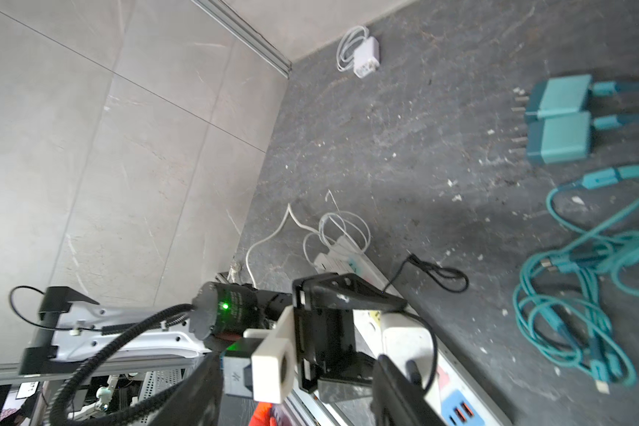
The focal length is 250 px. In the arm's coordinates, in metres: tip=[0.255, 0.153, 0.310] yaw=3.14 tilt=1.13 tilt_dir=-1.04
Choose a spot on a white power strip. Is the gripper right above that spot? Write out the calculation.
White power strip: pixel (474, 417)
Spot straight below the gripper: (417, 354)
Error right in the picture: about -0.025 m (measured parallel to the ground, though from here the point appears right of the landing spot)
Error up in the picture: about -0.060 m
Picture right, in the arm's axes = (cos(yaw), sin(yaw)) = (cos(3.14), sin(3.14)) = (-1.000, 0.002)
Picture up, in the arm's axes = (-sin(yaw), cos(yaw)) = (-0.002, -1.000)
Move = error right * picture right + error up * picture up = -0.025 * (-1.000, 0.002) + (-0.060) * (-0.002, -1.000) = (0.025, 0.060) m
Goal = tip + move = (0.255, 0.153) + (0.025, 0.060) = (0.280, 0.213) m
Distance to move = sqrt(0.025^2 + 0.060^2) = 0.065 m
Lined up (within 0.02 m)? 0.065 >= 0.02, so no
